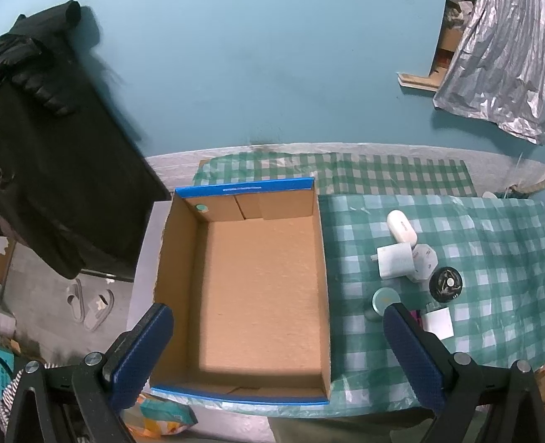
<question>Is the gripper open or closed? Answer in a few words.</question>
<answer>The grippers are open.</answer>
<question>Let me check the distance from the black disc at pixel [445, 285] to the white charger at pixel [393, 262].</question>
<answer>10.6 cm</answer>
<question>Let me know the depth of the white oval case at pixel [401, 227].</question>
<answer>40.2 cm</answer>
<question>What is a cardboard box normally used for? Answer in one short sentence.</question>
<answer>It is used for storing or carrying things.</answer>
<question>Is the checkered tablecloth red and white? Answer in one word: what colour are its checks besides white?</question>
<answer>Green</answer>
